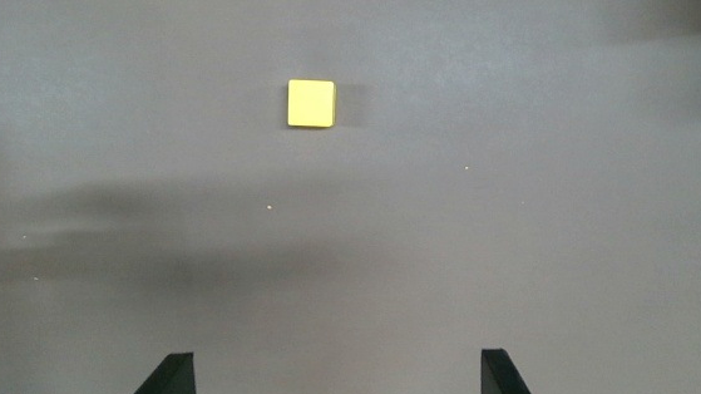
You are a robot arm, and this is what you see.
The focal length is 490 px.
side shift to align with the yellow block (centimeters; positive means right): -4.8
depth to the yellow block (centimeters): 52.6
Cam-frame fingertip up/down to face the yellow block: up
